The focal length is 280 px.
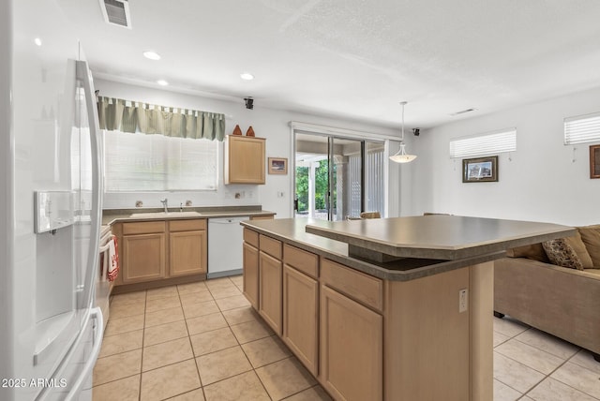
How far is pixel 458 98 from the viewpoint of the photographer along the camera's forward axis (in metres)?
4.24

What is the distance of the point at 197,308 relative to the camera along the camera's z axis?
2953mm

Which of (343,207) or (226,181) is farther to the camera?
(343,207)

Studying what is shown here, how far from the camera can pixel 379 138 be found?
601cm

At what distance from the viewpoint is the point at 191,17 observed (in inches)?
91.0

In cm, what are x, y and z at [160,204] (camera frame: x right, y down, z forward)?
(-197, 6, 395)

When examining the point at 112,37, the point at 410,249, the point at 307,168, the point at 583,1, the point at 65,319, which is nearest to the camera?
the point at 65,319

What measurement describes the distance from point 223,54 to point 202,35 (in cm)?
38

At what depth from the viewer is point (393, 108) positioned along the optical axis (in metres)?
4.72

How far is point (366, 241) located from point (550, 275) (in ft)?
6.97

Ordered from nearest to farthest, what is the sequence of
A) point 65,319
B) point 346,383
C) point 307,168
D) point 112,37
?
point 65,319
point 346,383
point 112,37
point 307,168

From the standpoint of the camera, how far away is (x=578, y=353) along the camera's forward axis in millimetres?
2133

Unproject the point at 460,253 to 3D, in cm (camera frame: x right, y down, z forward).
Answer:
(58, 19, 101)

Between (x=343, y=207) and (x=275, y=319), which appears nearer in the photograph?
(x=275, y=319)

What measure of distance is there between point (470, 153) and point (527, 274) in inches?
141

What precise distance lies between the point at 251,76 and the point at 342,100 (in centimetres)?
155

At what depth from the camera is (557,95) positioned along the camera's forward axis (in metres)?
4.08

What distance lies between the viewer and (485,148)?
512cm

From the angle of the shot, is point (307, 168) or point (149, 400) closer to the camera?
point (149, 400)

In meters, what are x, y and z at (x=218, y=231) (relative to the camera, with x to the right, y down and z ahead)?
(-1.12, 0.43, 3.86)

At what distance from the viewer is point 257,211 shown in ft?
15.1

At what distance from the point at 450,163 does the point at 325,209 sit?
2.75 metres

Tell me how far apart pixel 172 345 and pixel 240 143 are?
2.84 metres
